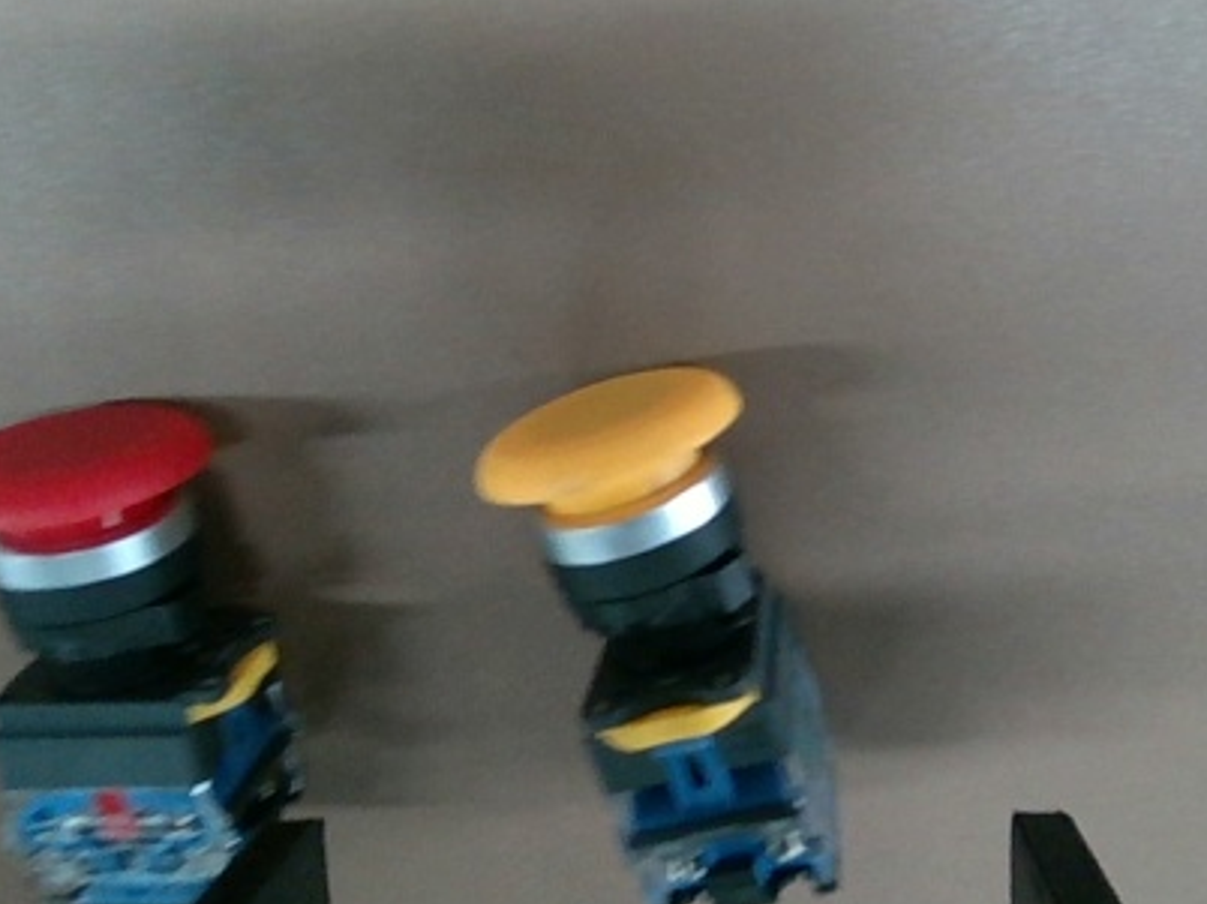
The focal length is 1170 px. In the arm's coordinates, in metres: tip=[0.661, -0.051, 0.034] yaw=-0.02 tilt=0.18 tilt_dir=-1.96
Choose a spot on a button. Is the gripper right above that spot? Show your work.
Button: pixel (668, 593)
Where the gripper would land: (676, 794)
Offset right in the image ~ -0.001 m
Offset up in the image ~ 0.030 m
Image right, in the arm's axes = (cos(yaw), sin(yaw)) = (cos(-0.02), sin(-0.02)) = (1.000, -0.020)
Image up, in the arm's axes = (-sin(yaw), cos(yaw)) = (0.020, 1.000)
Move = offset right * image right + offset up * image up = -0.001 * (1.000, -0.020) + 0.030 * (0.020, 1.000) = (0.000, 0.030) m
Goal = tip + move = (0.661, -0.051) + (0.000, 0.030) = (0.661, -0.021) m
Length of the move = sqrt(0.000**2 + 0.030**2) = 0.030 m
Lined up (within 0.02 m)? 0.030 >= 0.02, so no
